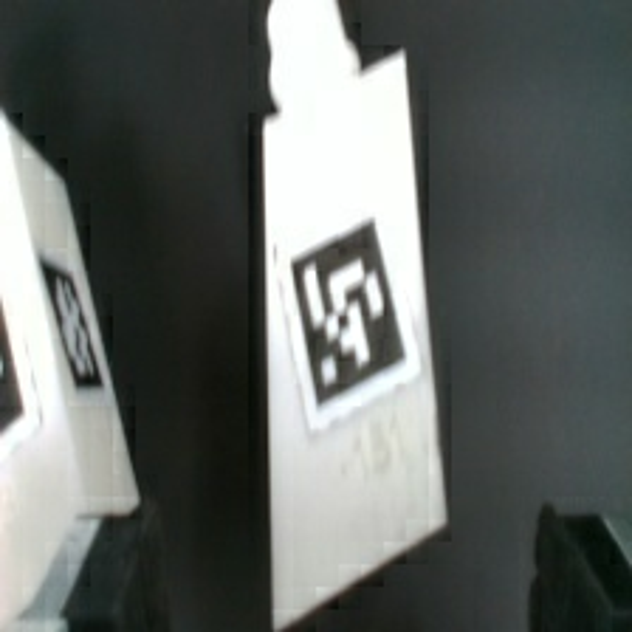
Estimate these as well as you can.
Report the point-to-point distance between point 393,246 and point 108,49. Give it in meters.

~0.108m.

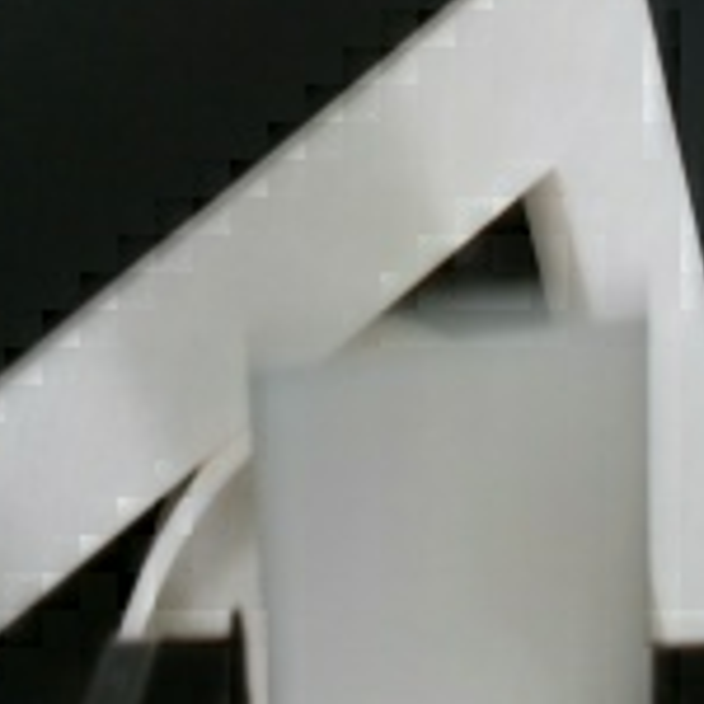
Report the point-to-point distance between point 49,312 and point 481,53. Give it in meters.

~0.091m.

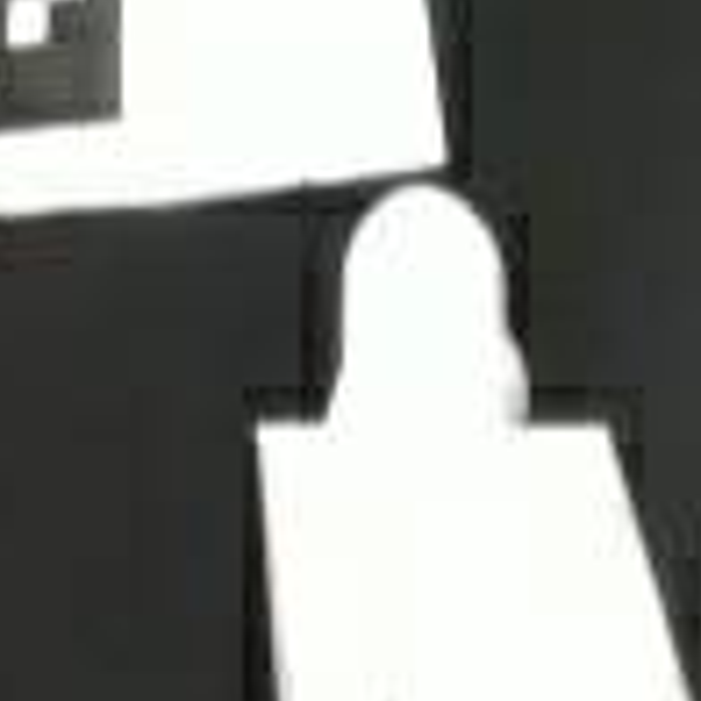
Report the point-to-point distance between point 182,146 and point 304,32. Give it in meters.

~0.024m.

